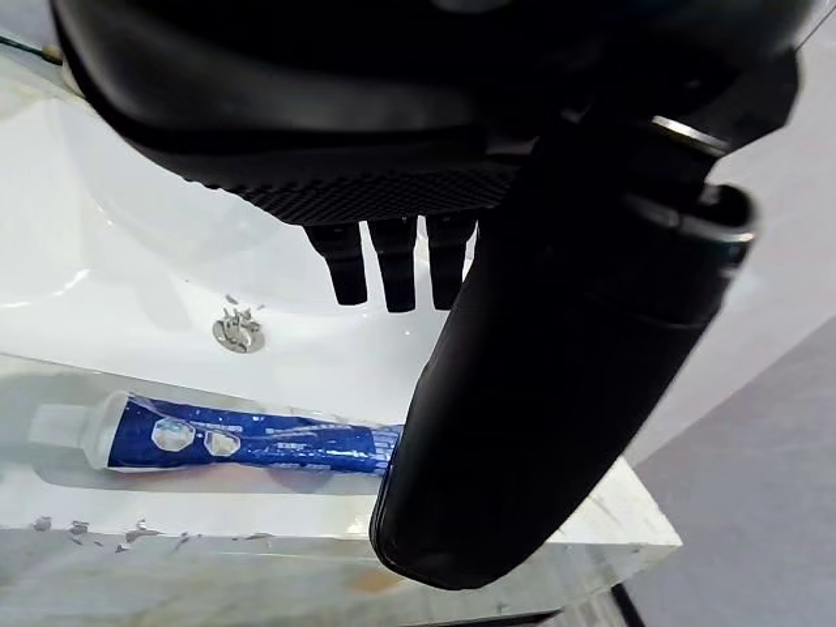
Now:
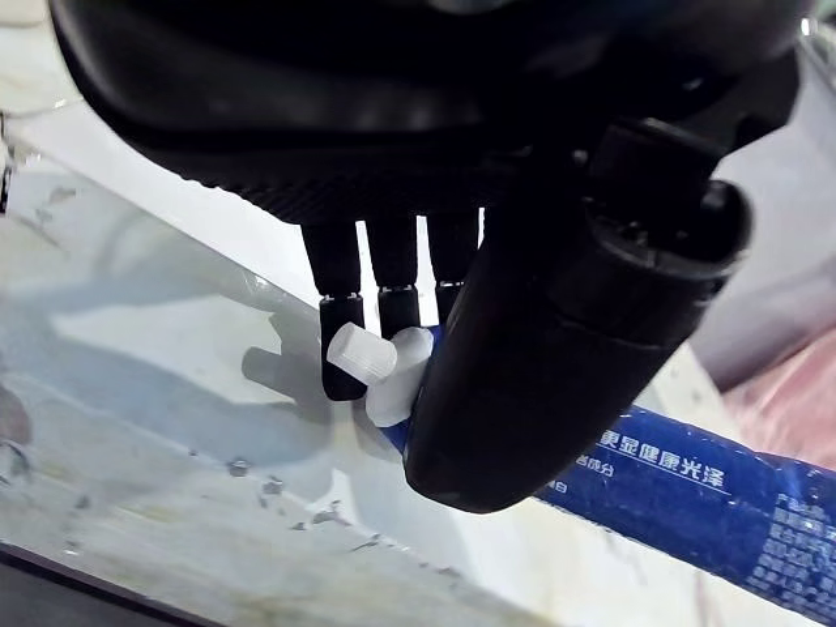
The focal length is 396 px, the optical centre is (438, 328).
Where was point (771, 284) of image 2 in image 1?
hidden
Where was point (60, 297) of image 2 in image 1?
out of view
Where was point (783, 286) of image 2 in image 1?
hidden
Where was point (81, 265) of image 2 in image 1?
out of view
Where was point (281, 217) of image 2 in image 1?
on the gripper
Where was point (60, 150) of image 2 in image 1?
out of view
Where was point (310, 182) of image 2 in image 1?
on the gripper
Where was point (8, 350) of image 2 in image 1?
out of view
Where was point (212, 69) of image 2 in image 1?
on the gripper
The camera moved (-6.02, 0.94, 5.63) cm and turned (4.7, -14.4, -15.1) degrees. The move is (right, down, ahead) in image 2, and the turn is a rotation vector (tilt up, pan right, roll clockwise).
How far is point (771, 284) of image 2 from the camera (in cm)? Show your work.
Same point in image 1: hidden, so can't triangulate
Estimated depth: about 57.6 cm
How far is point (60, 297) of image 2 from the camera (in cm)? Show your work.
Same point in image 1: out of view, so can't triangulate
Estimated depth: about 9.9 cm
